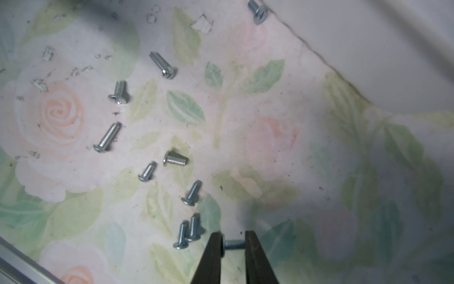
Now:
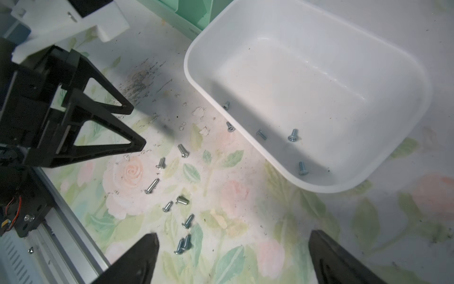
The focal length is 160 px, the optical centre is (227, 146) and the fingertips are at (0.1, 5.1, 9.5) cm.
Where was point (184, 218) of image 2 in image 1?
[183, 188]
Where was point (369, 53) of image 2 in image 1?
out of view
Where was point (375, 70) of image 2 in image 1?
out of view
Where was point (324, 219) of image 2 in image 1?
[421, 168]
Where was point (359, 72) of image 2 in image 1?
out of view
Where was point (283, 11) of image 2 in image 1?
out of view
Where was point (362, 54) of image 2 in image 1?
out of view
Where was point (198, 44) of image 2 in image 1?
out of view
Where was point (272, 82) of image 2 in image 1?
out of view
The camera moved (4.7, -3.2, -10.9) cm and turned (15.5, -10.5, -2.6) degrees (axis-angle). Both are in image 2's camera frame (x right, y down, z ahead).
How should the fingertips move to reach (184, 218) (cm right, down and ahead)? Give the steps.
Same point in image 1: (183, 188)
Lens distortion: small
Without the rotation = (183, 188) rotated by (-15.5, 10.5, 2.6) degrees = (207, 235)
Shift in x = 207 - 184 = 23 px
Pixels from centre = 207 - 227 = -20 px
Depth = (focal length · move right - pixels from centre · move ahead) / shift = (160 · 4.7 - (-20) · (-10.9)) / 23 = (752 - 218) / 23 = 534 / 23 = 23.2 cm
Right of the camera ≈ -6.3 cm
Down from the camera ≈ 9.8 cm
Offset = (right, down, depth) - fingertips = (-6.3, 9.8, 23.2) - (0.1, 5.1, 9.5) = (-6.4, 4.7, 13.7) cm
Is that point where the fingertips would close? no
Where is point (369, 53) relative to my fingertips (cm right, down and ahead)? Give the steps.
Same point in image 1: out of view, so can't triangulate
Depth ≈ 17.7 cm
Right of the camera ≈ 15.7 cm
Down from the camera ≈ -9.6 cm
Offset = (right, down, depth) - fingertips = (15.7, -9.6, 17.7) - (0.1, 5.1, 9.5) = (15.6, -14.7, 8.2) cm
Is that point where the fingertips would close? no
